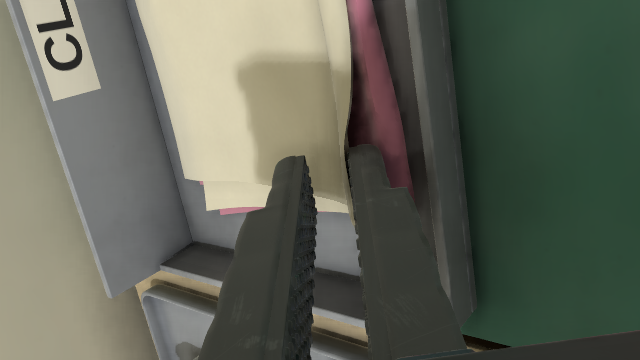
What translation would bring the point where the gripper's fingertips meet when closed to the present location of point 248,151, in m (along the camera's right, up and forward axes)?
(-0.037, 0.013, 0.043)

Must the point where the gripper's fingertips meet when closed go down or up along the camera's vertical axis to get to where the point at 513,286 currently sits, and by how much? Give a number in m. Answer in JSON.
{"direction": "down", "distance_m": 0.038}

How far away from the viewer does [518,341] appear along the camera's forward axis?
0.689 feet

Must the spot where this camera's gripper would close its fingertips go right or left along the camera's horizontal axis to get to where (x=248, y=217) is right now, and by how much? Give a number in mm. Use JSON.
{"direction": "left", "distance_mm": 25}

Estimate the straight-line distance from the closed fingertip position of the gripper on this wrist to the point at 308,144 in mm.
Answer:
26

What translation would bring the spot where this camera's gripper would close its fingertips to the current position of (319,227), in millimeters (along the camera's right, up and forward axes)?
(-5, -21, 39)

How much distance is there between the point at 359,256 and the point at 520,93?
8.4 centimetres

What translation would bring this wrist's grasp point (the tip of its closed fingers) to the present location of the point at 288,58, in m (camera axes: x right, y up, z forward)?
(-0.017, 0.048, 0.009)

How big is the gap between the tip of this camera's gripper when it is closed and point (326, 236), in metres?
0.046

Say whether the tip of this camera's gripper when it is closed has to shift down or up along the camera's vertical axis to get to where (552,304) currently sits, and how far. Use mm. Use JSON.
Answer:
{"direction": "down", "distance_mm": 43}

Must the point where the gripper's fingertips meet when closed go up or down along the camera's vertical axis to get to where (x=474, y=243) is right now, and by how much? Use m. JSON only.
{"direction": "down", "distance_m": 0.023}

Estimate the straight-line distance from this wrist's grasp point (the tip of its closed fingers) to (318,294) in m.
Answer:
0.058

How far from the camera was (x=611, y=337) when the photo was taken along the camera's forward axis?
0.074 meters

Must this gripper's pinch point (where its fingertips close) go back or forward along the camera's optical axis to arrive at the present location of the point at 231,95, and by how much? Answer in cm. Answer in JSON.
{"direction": "forward", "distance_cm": 3.7}

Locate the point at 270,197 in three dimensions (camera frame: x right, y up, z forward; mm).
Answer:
(-15, -5, 171)

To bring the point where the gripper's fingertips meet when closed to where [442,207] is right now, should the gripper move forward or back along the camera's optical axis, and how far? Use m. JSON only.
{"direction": "back", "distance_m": 0.022}

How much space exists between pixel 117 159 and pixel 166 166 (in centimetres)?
2.9

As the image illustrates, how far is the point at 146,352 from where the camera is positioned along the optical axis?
418 millimetres

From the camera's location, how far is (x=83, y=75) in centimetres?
25.9

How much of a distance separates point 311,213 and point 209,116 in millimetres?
93
